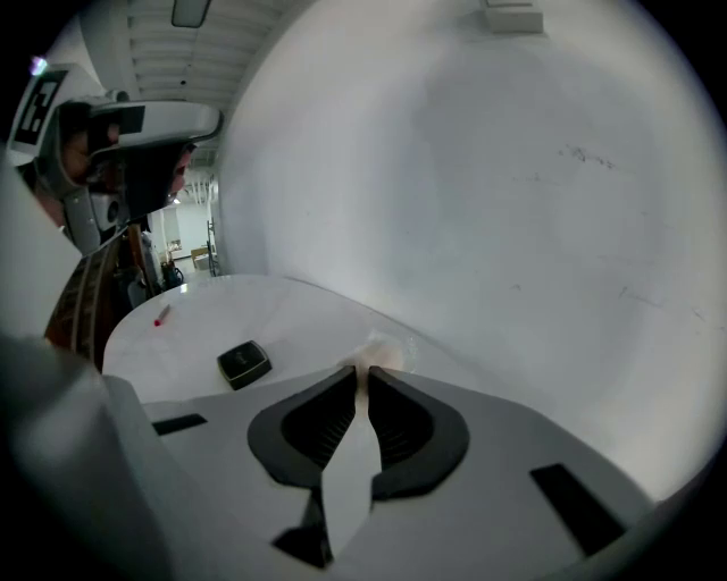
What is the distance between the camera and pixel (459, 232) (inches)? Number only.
9.0
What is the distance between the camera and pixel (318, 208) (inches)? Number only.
17.0
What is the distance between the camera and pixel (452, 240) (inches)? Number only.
9.4
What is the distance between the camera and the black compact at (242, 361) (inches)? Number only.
7.8
